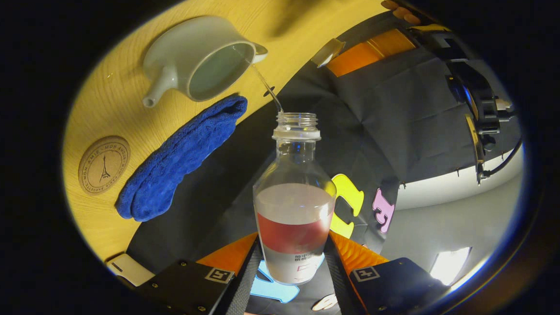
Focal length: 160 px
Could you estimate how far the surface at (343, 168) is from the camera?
651 mm, roughly.
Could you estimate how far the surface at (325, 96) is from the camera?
629 mm, roughly.
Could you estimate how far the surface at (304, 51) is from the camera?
377 mm, roughly.
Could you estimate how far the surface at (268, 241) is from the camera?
100 mm, roughly.
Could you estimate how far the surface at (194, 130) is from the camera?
235 mm, roughly.
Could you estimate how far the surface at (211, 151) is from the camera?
359 mm, roughly.
